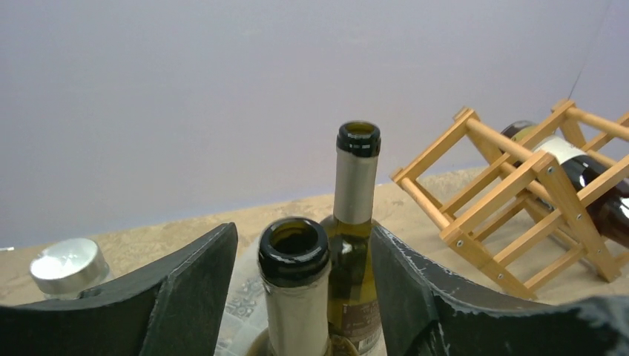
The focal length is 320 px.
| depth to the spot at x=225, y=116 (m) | 0.525 |
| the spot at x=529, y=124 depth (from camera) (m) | 0.460 |
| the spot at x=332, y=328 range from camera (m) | 0.271 |
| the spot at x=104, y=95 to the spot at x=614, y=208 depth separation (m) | 0.092 |
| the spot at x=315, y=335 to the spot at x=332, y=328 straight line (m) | 0.138 |
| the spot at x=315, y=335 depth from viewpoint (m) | 0.146 |
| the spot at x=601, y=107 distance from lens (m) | 0.670 |
